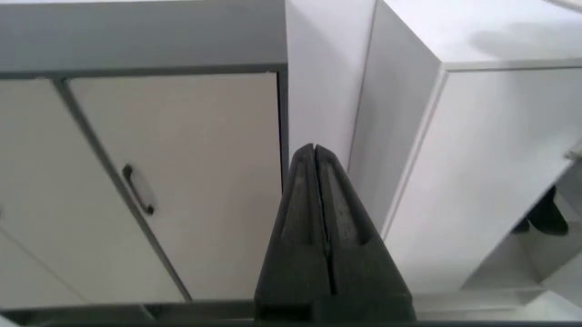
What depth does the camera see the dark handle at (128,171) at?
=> 42.6 cm
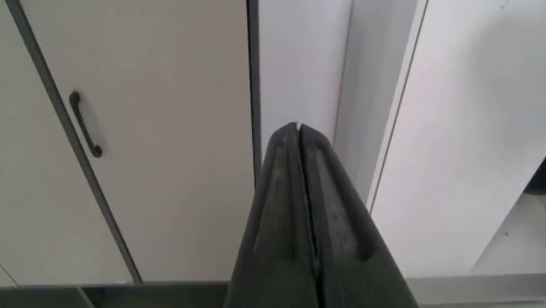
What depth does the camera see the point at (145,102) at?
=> 51.4 cm
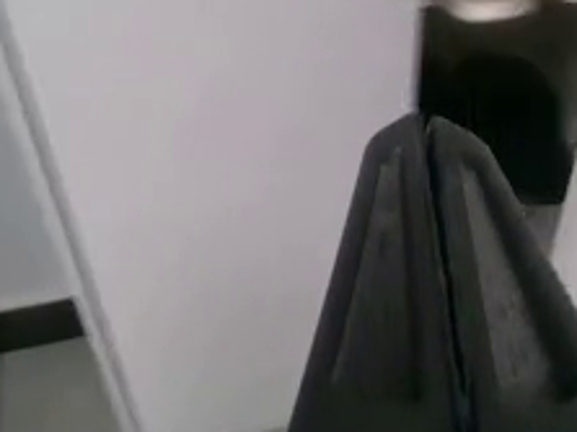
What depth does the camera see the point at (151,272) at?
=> 63.7 cm
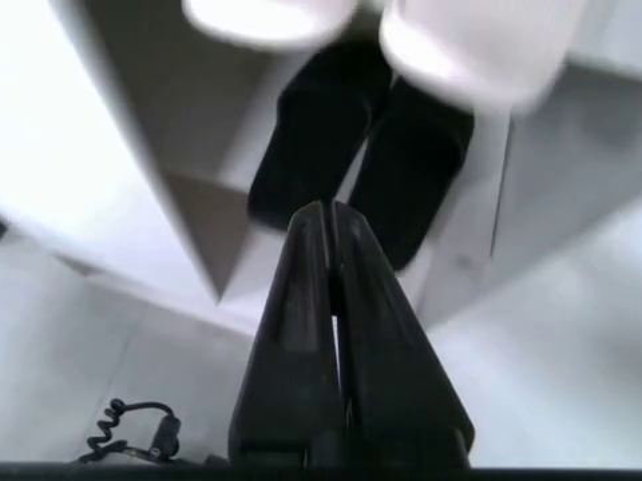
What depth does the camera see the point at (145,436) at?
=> 65.9 cm
